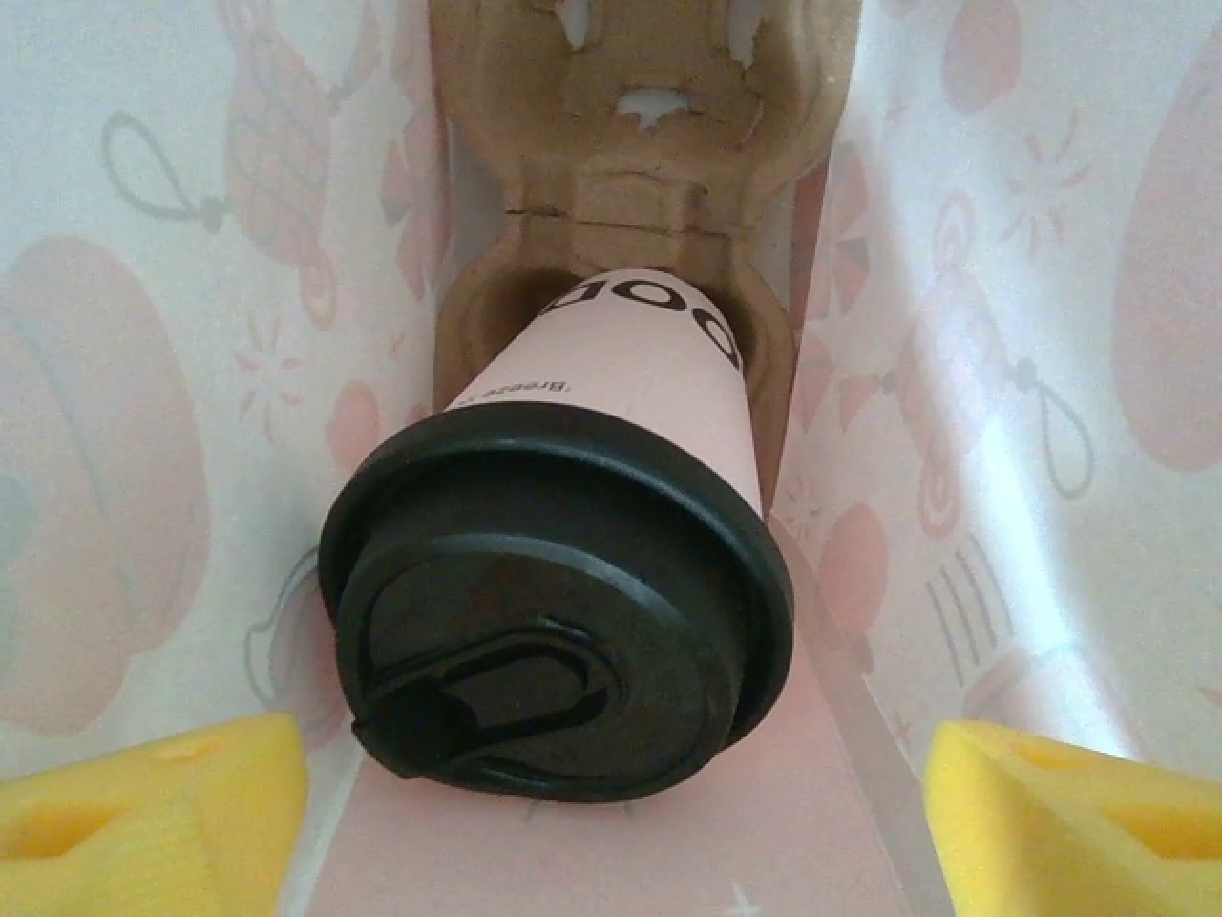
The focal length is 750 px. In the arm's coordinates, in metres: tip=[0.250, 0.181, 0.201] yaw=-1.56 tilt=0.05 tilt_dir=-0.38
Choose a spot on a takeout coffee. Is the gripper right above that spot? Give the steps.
Takeout coffee: pixel (564, 593)
Going straight down, the gripper lands at: (613, 627)
Gap right in the picture ≈ -0.008 m
Gap up in the picture ≈ 0.006 m
Picture right, in the arm's axes = (cos(yaw), sin(yaw)) = (cos(-1.56), sin(-1.56)) = (0.011, -1.000)
Picture up, in the arm's axes = (-sin(yaw), cos(yaw)) = (1.000, 0.011)
Move = gap right × picture right + gap up × picture up = -0.008 × (0.011, -1.000) + 0.006 × (1.000, 0.011) = (0.006, 0.008) m
Target = tip + move = (0.250, 0.181) + (0.006, 0.008) = (0.256, 0.189) m
Length of the move = √(0.006² + 0.008²) = 0.010 m
Lined up (within 0.02 m)? 0.010 < 0.02, so yes
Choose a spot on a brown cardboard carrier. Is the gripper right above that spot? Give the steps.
Brown cardboard carrier: pixel (632, 115)
Going straight down, the gripper lands at: (613, 627)
Gap right in the picture ≈ 0.008 m
Gap up in the picture ≈ 0.082 m
Picture right, in the arm's axes = (cos(yaw), sin(yaw)) = (cos(-1.56), sin(-1.56)) = (0.011, -1.000)
Picture up, in the arm's axes = (-sin(yaw), cos(yaw)) = (1.000, 0.011)
Move = gap right × picture right + gap up × picture up = 0.008 × (0.011, -1.000) + 0.082 × (1.000, 0.011) = (0.082, -0.007) m
Target = tip + move = (0.250, 0.181) + (0.082, -0.007) = (0.332, 0.174) m
Length of the move = √(0.082² + (-0.007)²) = 0.082 m
Lined up (within 0.02 m)? 0.082 ≥ 0.02, so no
